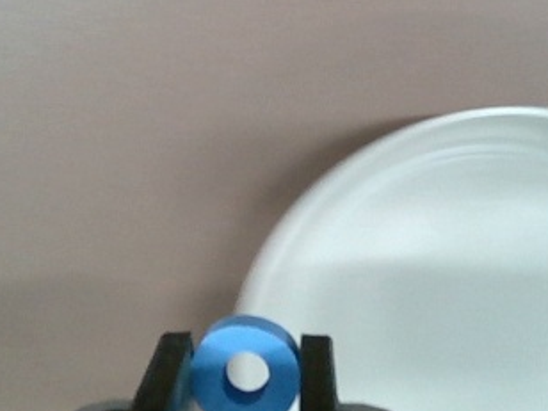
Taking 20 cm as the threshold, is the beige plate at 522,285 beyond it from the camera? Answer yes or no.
Yes.
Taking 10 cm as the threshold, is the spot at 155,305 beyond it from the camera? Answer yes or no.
Yes.
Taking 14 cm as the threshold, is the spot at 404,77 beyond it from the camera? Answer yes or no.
Yes.
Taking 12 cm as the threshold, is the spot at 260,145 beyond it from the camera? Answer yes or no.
Yes.
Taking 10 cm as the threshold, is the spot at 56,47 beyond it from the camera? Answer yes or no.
Yes.
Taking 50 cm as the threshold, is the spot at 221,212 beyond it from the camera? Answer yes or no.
No.
